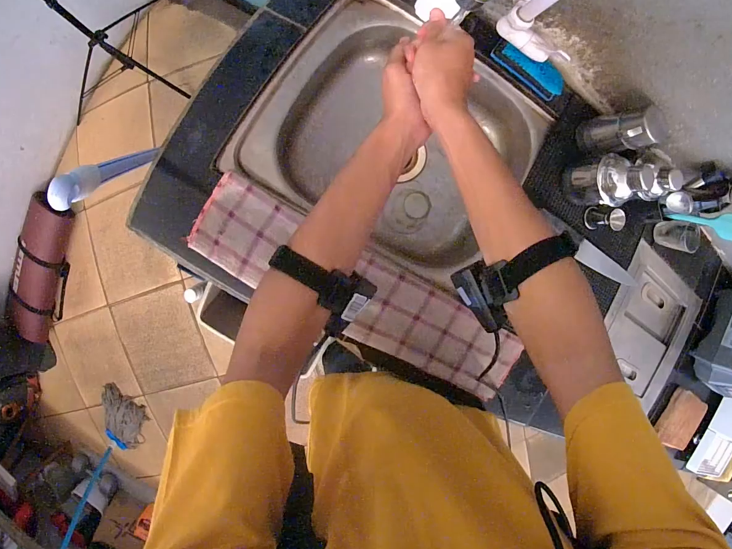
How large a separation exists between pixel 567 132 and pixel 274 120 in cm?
50.8

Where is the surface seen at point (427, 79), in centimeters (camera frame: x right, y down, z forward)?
(5.3, -18.9, 33.2)

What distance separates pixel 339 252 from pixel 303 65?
36.6cm

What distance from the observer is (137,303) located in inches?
53.69

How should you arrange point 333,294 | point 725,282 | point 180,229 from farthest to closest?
1. point 725,282
2. point 180,229
3. point 333,294

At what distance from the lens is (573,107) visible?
1.886 feet

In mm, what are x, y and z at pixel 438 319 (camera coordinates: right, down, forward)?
(115, 72, 596)

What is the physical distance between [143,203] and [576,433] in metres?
0.620

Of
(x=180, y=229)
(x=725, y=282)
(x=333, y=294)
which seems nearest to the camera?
(x=333, y=294)

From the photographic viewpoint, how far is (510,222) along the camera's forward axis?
0.300 metres

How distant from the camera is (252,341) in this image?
0.990ft

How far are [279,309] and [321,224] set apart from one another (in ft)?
0.272

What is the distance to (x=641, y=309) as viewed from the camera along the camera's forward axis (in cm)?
70.2

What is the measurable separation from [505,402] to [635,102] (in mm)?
600

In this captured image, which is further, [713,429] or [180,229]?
[713,429]

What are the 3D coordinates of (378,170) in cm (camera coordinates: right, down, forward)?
(1.0, -10.0, 35.8)

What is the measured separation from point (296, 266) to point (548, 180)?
1.626 ft

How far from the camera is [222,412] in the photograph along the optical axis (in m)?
0.255

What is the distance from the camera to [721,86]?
1.008 ft

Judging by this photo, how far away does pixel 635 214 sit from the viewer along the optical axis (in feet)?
2.033

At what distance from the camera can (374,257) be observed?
1.862ft

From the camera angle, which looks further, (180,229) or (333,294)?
(180,229)

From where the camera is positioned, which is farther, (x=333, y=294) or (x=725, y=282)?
(x=725, y=282)
